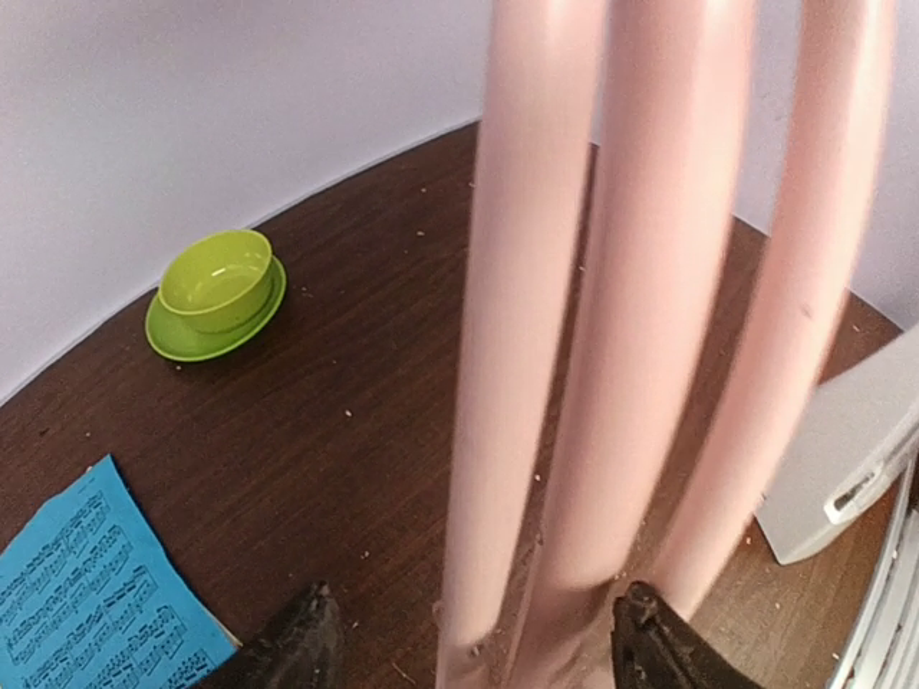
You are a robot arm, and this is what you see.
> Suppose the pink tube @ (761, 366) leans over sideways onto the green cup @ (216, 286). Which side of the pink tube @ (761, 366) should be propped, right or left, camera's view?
Left.
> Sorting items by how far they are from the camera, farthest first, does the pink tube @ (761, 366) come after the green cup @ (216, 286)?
Yes.
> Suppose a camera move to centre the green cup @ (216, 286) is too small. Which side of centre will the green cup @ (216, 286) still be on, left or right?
Left.
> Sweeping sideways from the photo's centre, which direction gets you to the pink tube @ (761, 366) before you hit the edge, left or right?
Right.
